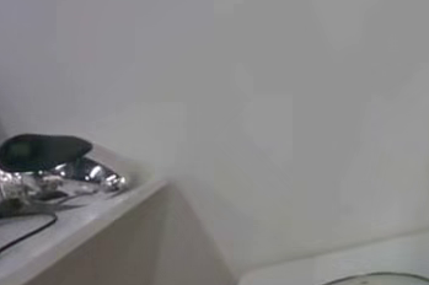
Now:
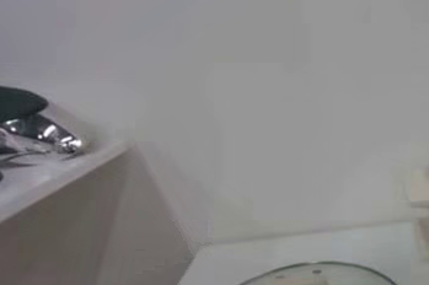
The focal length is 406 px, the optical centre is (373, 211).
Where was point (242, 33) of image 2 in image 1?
[268, 56]
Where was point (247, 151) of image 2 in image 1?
[282, 171]
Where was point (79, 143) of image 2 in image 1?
[123, 180]
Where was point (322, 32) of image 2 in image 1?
[345, 45]
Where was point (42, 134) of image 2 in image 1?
[88, 175]
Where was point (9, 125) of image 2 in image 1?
[58, 170]
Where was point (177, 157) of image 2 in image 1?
[215, 185]
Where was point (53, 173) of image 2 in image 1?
[100, 211]
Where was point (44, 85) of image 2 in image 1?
[89, 129]
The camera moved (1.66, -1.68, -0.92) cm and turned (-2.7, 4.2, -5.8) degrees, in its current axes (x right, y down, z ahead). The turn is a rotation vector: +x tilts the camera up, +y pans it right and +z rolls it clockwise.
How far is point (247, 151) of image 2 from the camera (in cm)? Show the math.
In image 1: (282, 171)
Lens distortion: small
With the camera's turn undone = (282, 171) rotated by (2.7, -4.2, 5.8) degrees = (255, 140)
Parallax in y = 140 − 151 = -11 px
Pixels from centre = 140 − 211 = -71 px
Depth = (focal length × move down − pixels from centre × move ahead) ÷ parallax = (406 × (-1.68) − (-71) × (-0.92)) ÷ (-11) = (-682.08 − 65.32) ÷ (-11) = -747.4 ÷ (-11) = 67.9 cm
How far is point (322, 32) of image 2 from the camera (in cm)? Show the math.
In image 1: (345, 45)
Lens distortion: small
With the camera's turn undone = (345, 45) rotated by (2.7, -4.2, 5.8) degrees = (332, 18)
Parallax in y = 18 − 32 = -14 px
Pixels from centre = 18 − 211 = -193 px
Depth = (focal length × move down − pixels from centre × move ahead) ÷ parallax = (406 × (-1.68) − (-193) × (-0.92)) ÷ (-14) = (-682.08 − 177.56) ÷ (-14) = -859.64 ÷ (-14) = 61.4 cm
